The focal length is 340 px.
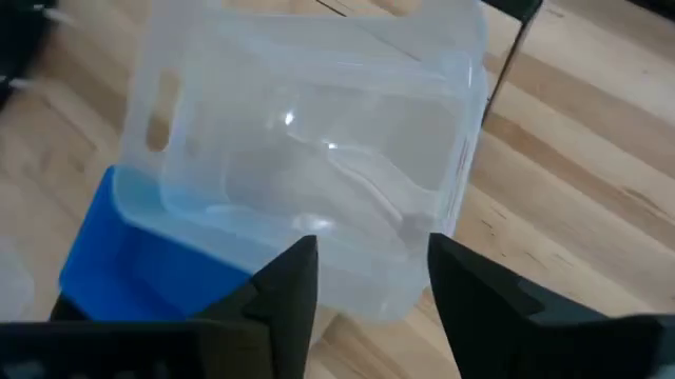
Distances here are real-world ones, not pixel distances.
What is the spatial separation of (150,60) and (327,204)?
0.955ft

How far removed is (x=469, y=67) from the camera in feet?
0.96

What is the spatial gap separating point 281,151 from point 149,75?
0.712 feet

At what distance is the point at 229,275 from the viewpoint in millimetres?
314

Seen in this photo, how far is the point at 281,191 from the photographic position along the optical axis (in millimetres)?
323

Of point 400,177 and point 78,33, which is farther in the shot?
point 78,33

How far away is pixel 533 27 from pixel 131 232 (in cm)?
39.7

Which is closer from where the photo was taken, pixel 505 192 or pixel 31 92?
pixel 505 192

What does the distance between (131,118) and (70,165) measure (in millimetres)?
115

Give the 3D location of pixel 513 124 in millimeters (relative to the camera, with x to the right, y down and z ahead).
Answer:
(144, -56, 290)

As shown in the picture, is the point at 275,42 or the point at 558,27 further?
the point at 275,42

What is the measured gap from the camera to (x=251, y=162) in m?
0.33

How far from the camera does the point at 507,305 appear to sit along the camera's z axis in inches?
2.49

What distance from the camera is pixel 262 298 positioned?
6.5cm

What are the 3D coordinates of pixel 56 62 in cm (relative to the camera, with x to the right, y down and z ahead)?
(-38.5, -17.2, 45.2)

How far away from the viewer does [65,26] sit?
44.8cm

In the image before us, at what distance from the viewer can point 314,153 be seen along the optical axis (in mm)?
314
